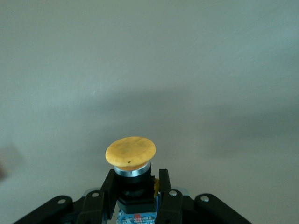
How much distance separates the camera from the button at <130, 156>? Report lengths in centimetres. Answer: 13.3 centimetres
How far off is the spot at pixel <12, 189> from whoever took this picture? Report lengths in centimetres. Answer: 38.5 centimetres
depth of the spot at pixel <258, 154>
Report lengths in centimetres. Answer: 26.9 centimetres
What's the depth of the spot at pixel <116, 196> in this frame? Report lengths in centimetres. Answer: 14.5 centimetres
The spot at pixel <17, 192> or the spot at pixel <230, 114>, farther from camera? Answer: the spot at pixel <17, 192>
